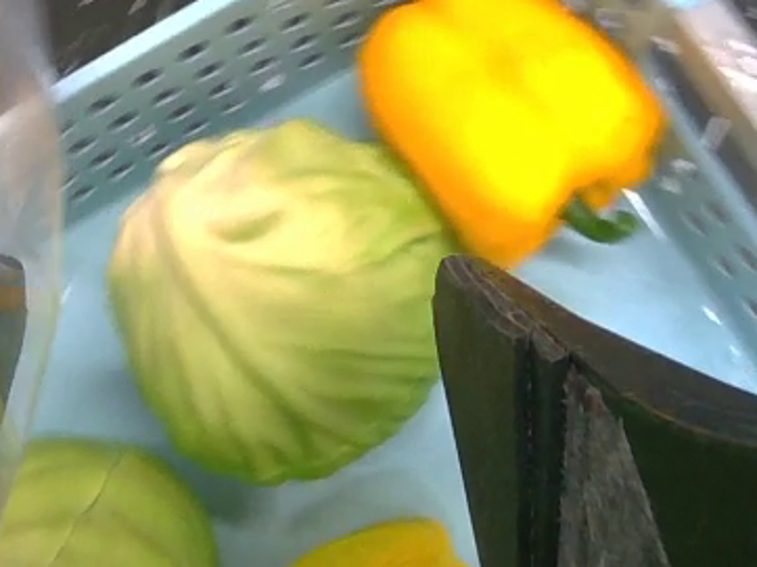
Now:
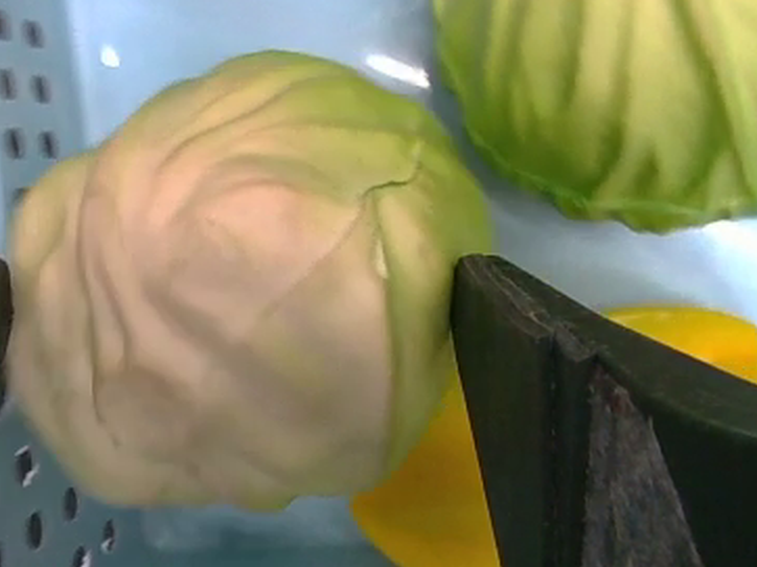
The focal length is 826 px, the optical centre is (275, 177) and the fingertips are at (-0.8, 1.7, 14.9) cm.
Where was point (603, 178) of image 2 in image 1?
[251, 462]
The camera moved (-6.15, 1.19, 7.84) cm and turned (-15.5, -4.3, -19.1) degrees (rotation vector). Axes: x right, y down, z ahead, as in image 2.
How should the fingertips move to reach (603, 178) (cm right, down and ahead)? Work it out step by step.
Same point in image 1: (251, 462)
Lens distortion: small
Corrected for the turn = (251, 462) rotated by (15.5, 4.3, 19.1) degrees = (261, 219)
Parallax in x = 261 - 603 = -342 px
Pixels from centre = 261 - 275 = -14 px
Depth = (focal length * move right - pixels from centre * move ahead) / parallax = (826 * (-6.15) - (-14) * 7.84) / (-342) = (-5079.9 - (-109.76)) / (-342) = -4970.14 / (-342) = 14.5 cm
Right of the camera = (x - centre x) * depth / focal length = (603 - 275) * 14.5 / 826 = 5.8 cm
Down from the camera = (y - centre y) * depth / focal length = (178 - 177) * 14.5 / 826 = 0.0 cm
From the fingertips = (right, down, depth) - fingertips = (5.8, 0.0, 14.5) - (-0.8, 1.7, 14.9) = (6.6, -1.7, -0.4) cm
Between the fingers? no
